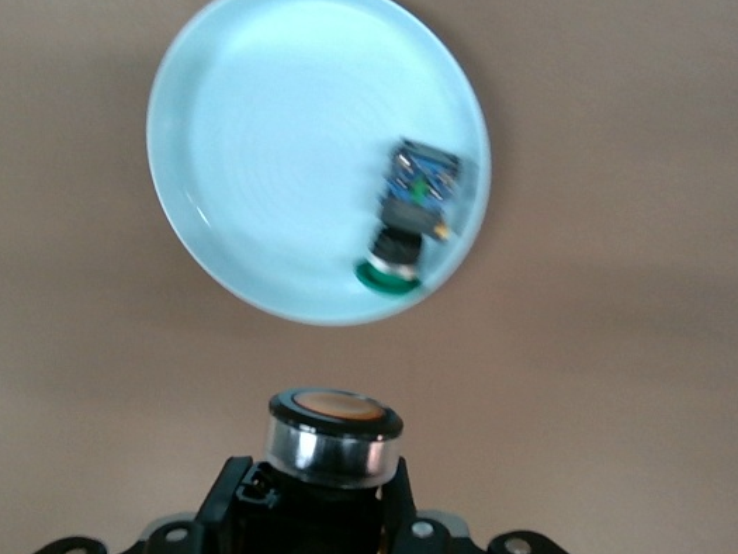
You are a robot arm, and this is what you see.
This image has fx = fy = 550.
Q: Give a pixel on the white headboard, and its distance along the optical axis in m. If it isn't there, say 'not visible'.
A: not visible
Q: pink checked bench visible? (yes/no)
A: No.
Q: Report the depth value at the surface at (593, 141). Tell me briefly.
A: 0.277 m.
Q: How far back from the lens is the surface at (229, 363)? Answer in a sentence.
A: That's 0.381 m.
